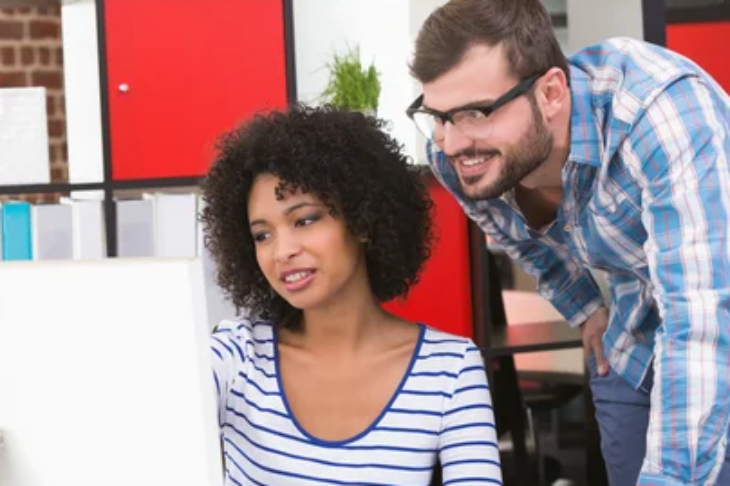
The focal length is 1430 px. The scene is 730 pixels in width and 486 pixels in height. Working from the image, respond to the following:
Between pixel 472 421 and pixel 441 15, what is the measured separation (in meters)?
0.55

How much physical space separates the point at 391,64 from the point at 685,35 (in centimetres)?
215

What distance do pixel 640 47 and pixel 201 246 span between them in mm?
1427

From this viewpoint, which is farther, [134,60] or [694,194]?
[134,60]

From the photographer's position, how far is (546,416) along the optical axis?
4280 mm

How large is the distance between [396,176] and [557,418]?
2.23 meters

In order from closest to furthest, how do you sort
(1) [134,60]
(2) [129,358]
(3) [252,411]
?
(2) [129,358] < (3) [252,411] < (1) [134,60]

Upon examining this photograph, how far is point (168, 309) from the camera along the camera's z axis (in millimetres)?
1144

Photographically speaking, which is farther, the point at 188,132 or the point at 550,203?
the point at 188,132

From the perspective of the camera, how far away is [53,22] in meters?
5.15

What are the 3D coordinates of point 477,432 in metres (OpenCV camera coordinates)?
(0.15, 0.26, 1.95)

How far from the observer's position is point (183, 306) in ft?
3.75

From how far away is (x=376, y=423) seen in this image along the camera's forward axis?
1949 mm

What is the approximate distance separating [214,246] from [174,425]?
3.60ft

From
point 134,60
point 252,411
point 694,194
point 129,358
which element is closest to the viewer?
point 129,358

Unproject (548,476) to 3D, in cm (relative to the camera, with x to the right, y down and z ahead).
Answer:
(48, 61, 378)

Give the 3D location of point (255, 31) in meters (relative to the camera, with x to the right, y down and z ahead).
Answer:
(-0.24, -0.46, 3.13)

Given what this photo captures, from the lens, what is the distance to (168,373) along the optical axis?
1152mm

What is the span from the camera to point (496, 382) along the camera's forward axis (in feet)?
11.5

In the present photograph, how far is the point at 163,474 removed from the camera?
1166 mm

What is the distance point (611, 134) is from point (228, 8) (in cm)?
147

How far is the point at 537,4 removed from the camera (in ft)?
6.17

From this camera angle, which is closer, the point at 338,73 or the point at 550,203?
the point at 550,203
